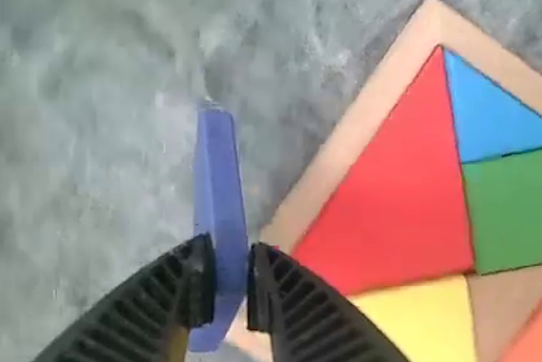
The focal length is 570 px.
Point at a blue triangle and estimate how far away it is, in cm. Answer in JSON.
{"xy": [495, 125], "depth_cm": 17.4}
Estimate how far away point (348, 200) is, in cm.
17.5
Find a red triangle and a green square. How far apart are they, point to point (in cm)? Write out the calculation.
Red triangle: at (392, 227), depth: about 17.6 cm
Green square: at (524, 208), depth: about 17.7 cm
Difference across the image: about 4.1 cm
Depth difference = 17.7 - 17.6 = 0.1 cm
Distance = sqrt(difference across the image^2 + depth difference^2) = sqrt(4.1^2 + 0.1^2) = 4.1 cm
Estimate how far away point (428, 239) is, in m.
0.177
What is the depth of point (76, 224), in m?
0.182
